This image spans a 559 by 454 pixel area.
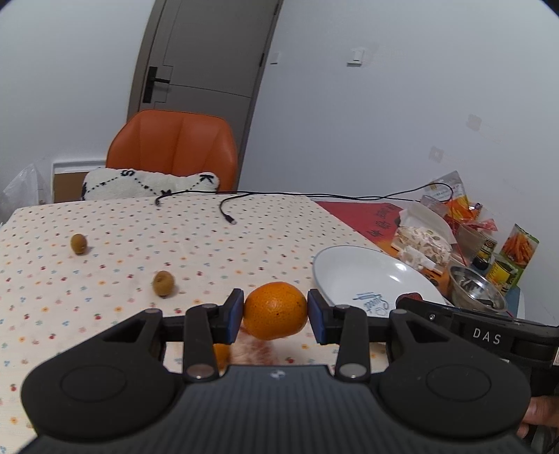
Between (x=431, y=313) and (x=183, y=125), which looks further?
(x=183, y=125)

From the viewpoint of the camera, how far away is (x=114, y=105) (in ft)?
4.011

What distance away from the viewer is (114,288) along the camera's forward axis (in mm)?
251

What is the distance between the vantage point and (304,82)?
1343 millimetres

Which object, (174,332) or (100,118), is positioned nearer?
(174,332)

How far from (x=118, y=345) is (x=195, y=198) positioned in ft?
1.675

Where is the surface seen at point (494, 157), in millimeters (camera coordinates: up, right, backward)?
(260, 743, -630)

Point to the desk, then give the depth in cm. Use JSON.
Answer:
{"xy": [122, 244], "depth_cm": 32.9}

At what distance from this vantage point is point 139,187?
747 millimetres

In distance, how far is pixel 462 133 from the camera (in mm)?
717

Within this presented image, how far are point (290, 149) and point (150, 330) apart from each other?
59.98 inches

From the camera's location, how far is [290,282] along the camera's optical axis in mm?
355

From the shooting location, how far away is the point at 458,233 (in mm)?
557

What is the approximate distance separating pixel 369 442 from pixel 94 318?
269 mm

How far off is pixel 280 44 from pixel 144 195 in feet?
4.817

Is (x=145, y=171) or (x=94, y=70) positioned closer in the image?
(x=145, y=171)

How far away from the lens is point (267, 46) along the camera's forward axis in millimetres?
1561

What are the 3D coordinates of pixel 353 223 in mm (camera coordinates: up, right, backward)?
(25, 194, -644)
